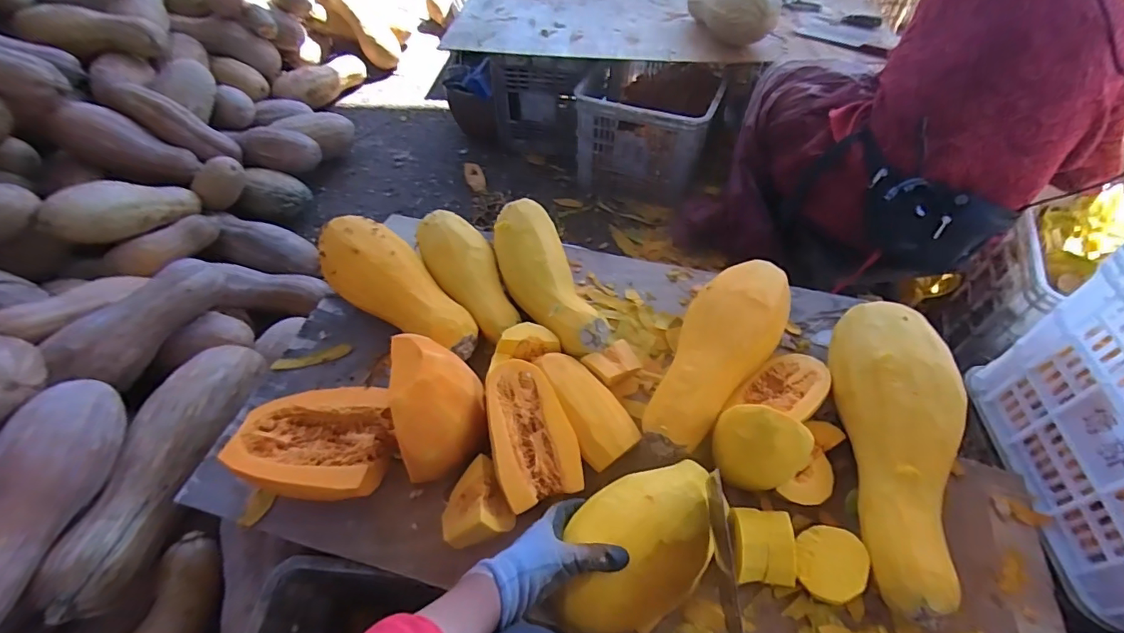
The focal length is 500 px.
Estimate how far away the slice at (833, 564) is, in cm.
57.0
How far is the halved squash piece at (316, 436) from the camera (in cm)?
65.6
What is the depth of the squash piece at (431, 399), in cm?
62.6
